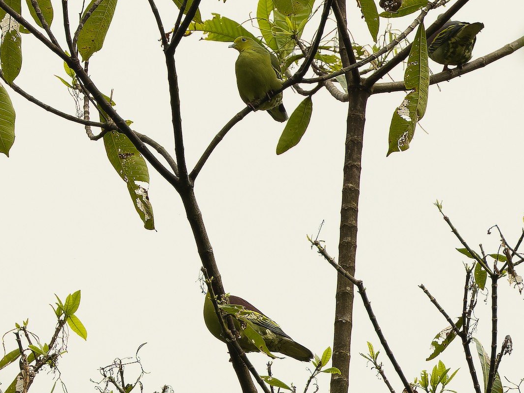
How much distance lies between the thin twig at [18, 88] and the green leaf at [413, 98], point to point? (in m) 0.763 m
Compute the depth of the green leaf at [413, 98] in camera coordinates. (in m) 1.599 m
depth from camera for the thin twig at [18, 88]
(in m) 1.648 m
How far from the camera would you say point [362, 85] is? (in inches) 82.2 in
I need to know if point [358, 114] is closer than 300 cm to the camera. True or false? true
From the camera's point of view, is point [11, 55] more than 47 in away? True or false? true
